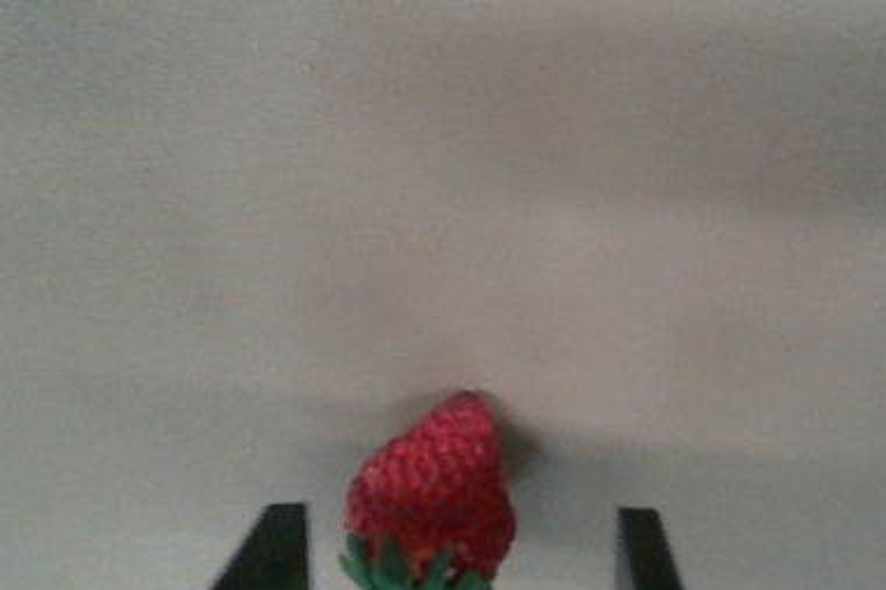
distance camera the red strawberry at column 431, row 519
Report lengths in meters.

0.154 m.

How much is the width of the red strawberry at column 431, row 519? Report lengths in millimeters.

31 mm.

